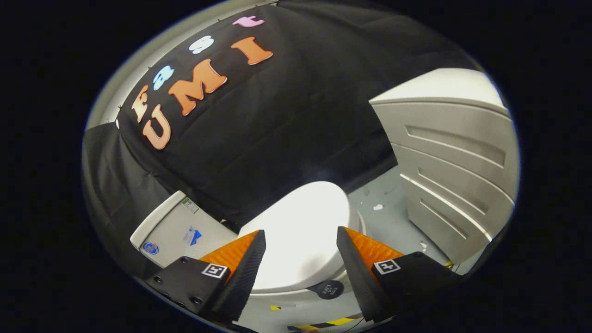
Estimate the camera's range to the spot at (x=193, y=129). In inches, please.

Looks like 31.8 inches.

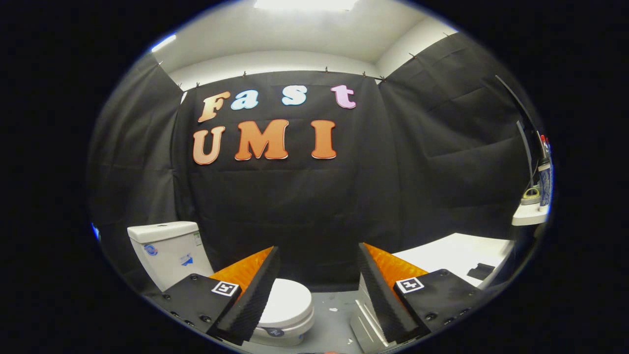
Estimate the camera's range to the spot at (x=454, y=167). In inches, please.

Looks like 30.1 inches.

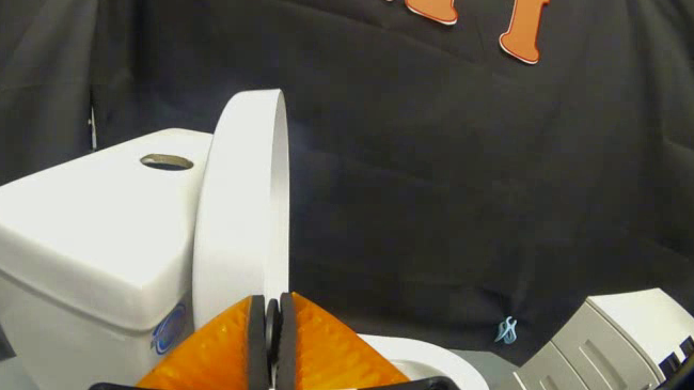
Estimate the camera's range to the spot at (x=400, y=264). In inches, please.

Looks like 46.5 inches.

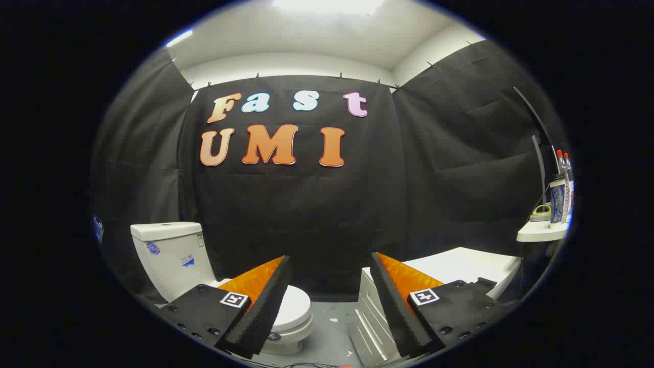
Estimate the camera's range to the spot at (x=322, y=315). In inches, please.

Looks like 32.0 inches.

